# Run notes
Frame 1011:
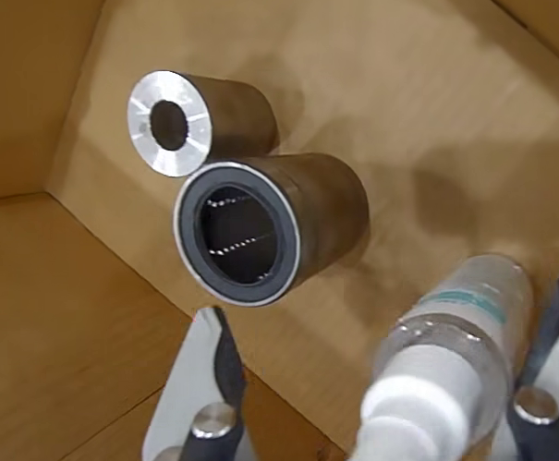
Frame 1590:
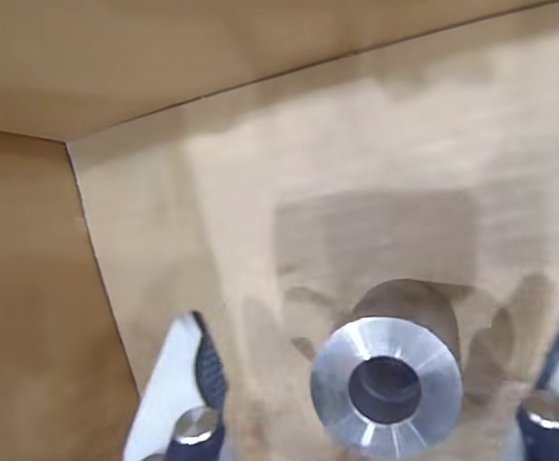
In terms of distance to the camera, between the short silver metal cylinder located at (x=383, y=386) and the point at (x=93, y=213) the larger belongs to the point at (x=93, y=213).
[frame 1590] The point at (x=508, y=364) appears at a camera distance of 132 mm.
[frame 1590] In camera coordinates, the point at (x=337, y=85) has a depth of 148 mm.
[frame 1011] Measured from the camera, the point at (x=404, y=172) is 196 mm away.
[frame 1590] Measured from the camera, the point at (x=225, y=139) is 163 mm away.
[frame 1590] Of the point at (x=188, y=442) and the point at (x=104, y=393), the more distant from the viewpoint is the point at (x=104, y=393).
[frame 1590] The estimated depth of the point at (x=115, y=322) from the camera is 186 mm.
